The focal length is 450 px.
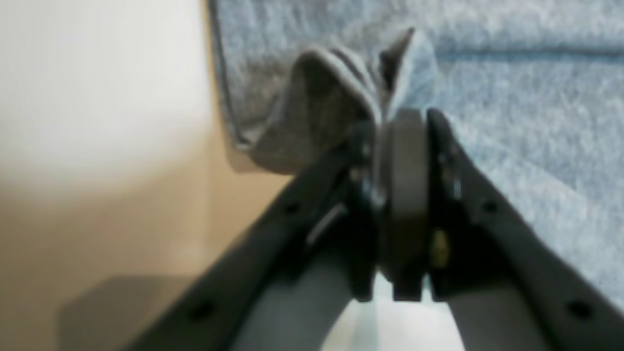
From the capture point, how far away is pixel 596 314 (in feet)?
0.183

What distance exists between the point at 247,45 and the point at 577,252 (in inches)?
5.31

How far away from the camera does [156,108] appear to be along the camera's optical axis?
16.9cm

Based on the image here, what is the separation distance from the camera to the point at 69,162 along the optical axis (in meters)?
0.172

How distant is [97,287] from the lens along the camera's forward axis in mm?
167

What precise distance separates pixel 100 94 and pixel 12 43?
35mm

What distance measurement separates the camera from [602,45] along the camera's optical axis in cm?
14.8

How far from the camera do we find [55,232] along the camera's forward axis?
170 millimetres

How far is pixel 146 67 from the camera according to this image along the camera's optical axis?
17.0 cm

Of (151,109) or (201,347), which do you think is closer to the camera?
(201,347)

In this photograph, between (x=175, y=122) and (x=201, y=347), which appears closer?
(x=201, y=347)

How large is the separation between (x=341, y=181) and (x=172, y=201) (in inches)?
3.49

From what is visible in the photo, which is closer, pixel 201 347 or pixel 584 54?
pixel 201 347

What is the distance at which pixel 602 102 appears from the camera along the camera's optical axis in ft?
0.489

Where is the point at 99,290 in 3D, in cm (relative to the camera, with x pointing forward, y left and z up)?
(16.7, 6.9, -3.8)

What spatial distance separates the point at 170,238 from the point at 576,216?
0.142m

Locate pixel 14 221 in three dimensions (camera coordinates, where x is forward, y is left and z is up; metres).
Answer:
(0.172, 0.098, -0.015)

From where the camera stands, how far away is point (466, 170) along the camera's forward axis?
0.092 m

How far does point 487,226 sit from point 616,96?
0.382ft

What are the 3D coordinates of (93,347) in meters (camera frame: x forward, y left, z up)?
(0.165, 0.070, -0.056)

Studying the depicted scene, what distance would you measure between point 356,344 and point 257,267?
0.104 m
